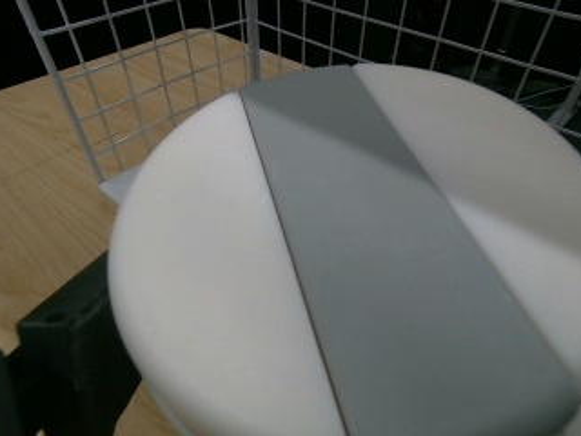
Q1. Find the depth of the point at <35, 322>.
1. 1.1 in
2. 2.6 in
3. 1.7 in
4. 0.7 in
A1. 2

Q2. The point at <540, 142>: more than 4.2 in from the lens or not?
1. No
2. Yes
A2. 1

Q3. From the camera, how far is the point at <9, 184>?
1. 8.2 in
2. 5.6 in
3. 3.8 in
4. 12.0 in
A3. 4

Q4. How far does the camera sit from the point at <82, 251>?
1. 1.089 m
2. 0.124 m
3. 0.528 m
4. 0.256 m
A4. 4

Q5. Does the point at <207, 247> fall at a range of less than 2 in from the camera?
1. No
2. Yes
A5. 1

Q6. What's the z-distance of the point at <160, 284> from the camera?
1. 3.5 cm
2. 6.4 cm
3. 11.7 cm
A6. 2

